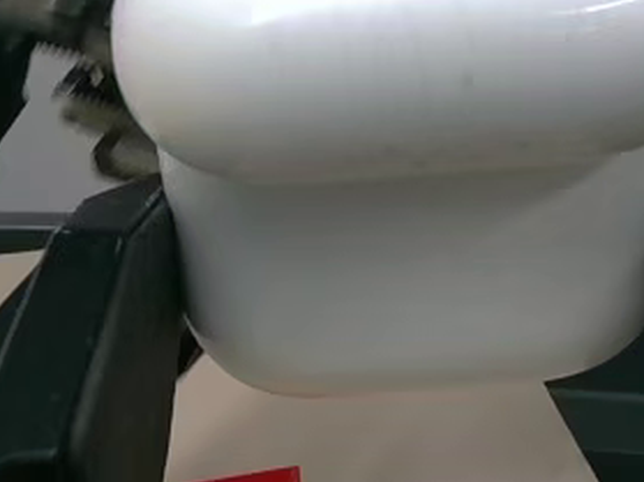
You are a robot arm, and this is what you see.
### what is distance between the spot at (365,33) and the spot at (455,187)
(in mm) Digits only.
19

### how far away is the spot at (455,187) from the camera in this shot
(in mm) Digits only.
84

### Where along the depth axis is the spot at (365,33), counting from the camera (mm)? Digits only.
71

